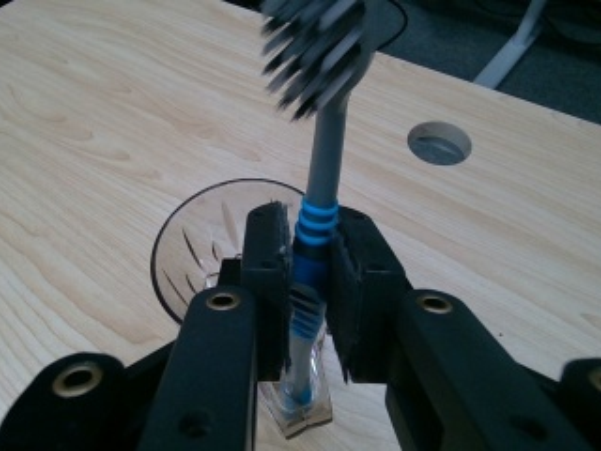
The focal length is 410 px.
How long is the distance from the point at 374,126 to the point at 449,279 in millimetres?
146

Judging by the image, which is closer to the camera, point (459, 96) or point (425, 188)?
point (425, 188)

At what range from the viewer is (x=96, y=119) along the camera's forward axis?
0.363m

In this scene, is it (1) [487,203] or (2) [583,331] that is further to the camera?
(1) [487,203]

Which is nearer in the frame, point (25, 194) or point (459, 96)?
point (25, 194)

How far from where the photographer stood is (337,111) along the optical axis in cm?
7.9

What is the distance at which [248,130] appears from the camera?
0.351 meters

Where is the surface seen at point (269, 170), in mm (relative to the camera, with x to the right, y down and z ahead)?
(-25, -44, 325)

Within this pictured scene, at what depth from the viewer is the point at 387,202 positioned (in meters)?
0.305

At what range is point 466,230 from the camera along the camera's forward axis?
291mm

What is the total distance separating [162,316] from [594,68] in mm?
1707

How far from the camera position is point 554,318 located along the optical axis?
255mm

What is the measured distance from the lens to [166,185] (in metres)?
0.317

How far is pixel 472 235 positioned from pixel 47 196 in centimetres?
32.3

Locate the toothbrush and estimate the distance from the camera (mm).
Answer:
[316, 220], 92 mm

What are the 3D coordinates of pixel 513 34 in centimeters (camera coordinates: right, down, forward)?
(77.7, -69.9, 154.3)

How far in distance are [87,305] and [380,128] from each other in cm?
26.2

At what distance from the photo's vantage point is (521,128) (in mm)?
344

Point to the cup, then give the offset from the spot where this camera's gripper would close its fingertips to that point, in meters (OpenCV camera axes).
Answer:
(198,248), offset (-0.053, 0.005, 0.091)
